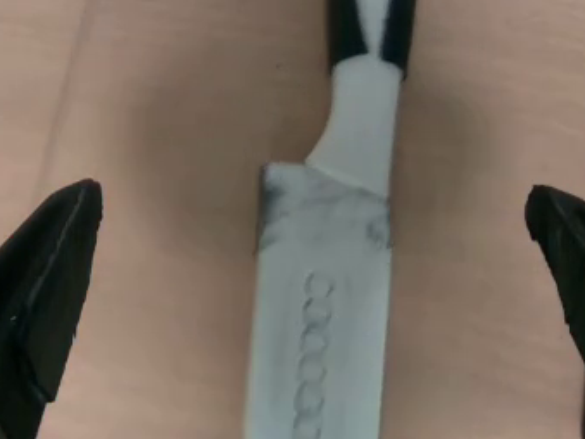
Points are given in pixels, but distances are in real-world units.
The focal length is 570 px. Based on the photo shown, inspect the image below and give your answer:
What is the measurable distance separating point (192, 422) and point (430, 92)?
139mm

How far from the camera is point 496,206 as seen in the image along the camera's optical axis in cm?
19.3

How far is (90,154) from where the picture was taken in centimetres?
19.3

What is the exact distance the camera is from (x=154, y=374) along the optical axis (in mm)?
190

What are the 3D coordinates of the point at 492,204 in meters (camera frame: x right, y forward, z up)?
(0.068, 0.193, 0.005)

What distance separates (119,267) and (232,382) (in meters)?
0.054

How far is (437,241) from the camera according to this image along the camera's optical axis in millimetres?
192

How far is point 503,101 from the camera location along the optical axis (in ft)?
0.646

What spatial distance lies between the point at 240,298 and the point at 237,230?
0.074 feet

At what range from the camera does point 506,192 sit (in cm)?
19.4

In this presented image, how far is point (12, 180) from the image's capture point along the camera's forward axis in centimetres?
19.3

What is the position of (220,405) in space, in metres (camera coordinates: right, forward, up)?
(-0.024, 0.189, -0.062)

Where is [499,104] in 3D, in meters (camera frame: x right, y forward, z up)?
(0.072, 0.197, 0.040)

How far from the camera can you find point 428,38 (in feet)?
0.651

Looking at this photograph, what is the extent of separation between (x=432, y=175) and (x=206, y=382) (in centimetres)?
10.4

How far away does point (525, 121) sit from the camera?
19.6cm

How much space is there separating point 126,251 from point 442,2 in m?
0.141
